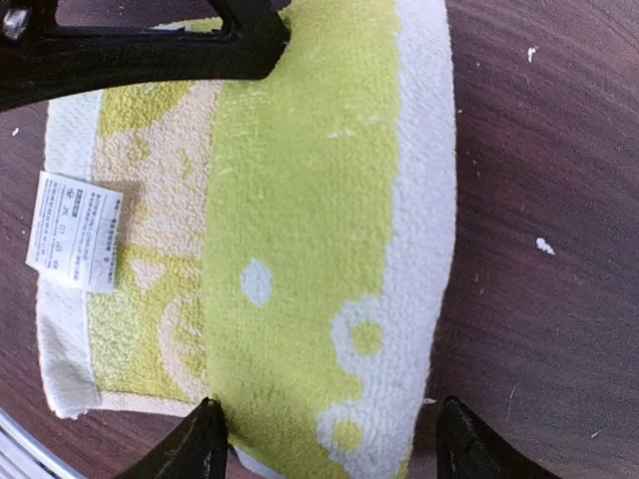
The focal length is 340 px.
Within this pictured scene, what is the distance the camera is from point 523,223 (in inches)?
3.74

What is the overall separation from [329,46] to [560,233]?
9.2cm

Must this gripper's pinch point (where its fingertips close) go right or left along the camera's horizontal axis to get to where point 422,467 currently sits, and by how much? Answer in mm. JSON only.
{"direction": "right", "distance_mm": 34}

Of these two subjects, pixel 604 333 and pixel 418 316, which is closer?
pixel 418 316

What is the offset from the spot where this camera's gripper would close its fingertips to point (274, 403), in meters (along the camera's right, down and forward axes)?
(-0.014, -0.014, -0.017)

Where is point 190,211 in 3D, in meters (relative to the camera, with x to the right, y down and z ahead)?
(-0.041, -0.008, 0.097)

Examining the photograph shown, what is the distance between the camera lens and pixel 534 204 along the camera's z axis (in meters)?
0.09

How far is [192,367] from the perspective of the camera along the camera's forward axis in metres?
0.10

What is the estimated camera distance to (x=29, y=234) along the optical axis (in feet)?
0.34

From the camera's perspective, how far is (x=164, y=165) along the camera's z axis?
9.6cm

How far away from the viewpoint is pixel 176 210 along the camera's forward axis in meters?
0.10

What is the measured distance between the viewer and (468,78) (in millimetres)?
94

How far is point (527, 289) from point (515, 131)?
5.2 cm

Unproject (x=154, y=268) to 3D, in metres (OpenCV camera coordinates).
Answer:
(-0.054, 0.010, 0.098)

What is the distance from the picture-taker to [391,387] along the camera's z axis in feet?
0.20

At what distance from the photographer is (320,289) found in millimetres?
67

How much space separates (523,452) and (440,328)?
7.0 centimetres

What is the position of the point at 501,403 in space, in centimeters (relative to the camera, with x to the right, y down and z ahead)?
(6.2, 5.8, 9.8)

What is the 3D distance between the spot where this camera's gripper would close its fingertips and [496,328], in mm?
60

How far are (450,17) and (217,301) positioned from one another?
0.383 feet

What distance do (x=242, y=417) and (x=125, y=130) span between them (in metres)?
0.10

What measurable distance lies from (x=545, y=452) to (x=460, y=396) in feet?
0.18

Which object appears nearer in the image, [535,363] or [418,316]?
[418,316]

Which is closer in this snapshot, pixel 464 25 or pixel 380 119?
pixel 380 119

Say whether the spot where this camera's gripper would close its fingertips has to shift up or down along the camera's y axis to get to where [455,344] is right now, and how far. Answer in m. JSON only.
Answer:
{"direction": "up", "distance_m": 0.021}
